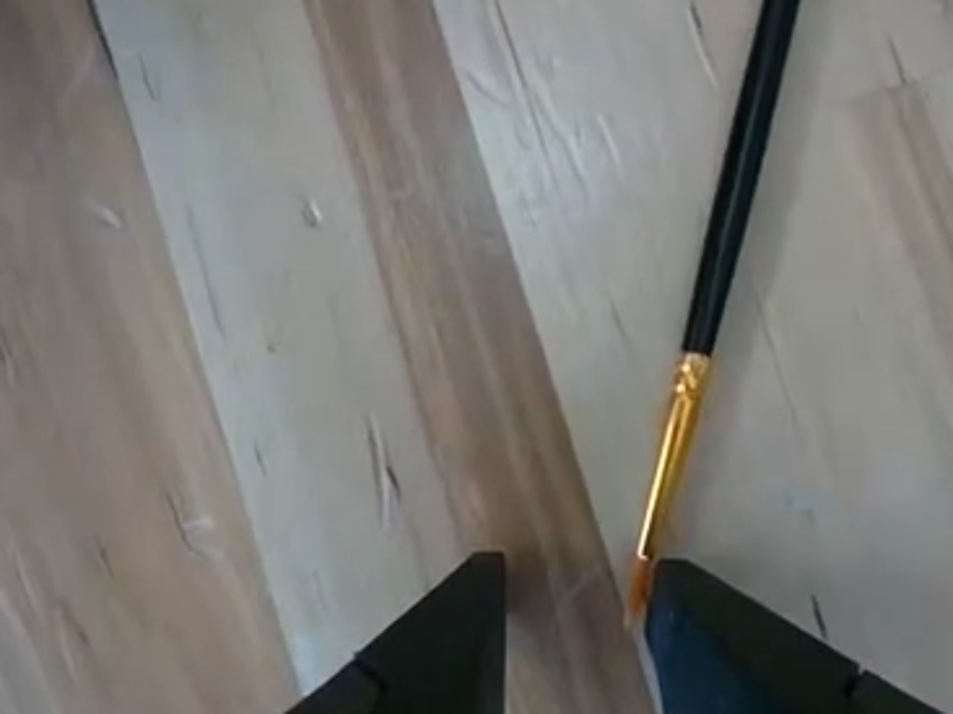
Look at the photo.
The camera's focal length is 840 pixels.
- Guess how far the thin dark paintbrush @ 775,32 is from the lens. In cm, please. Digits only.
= 11
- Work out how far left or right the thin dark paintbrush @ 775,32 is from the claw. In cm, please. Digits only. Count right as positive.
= 2
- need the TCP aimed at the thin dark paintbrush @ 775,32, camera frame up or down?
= up
